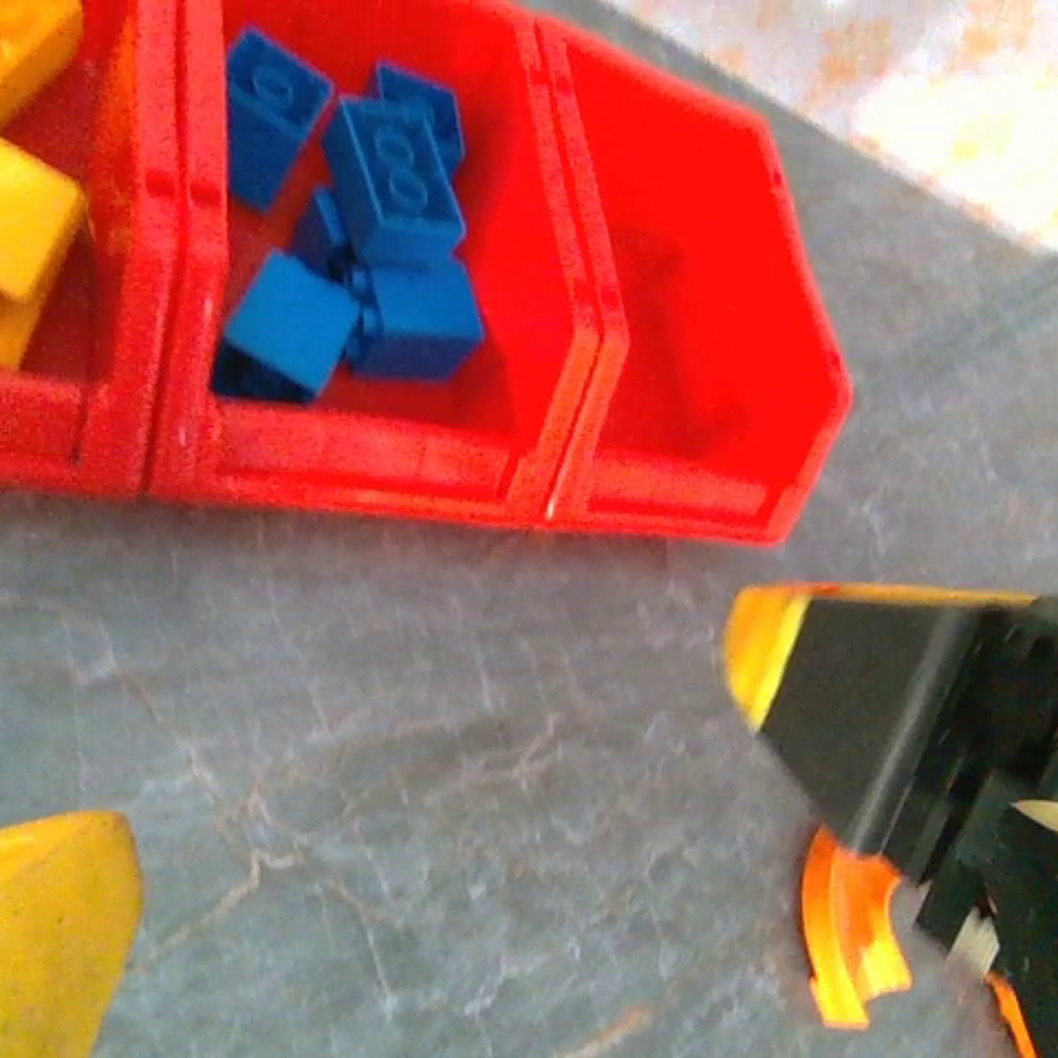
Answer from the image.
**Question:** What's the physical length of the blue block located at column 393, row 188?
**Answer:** 54 mm

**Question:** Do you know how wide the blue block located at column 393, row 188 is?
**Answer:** 37 mm

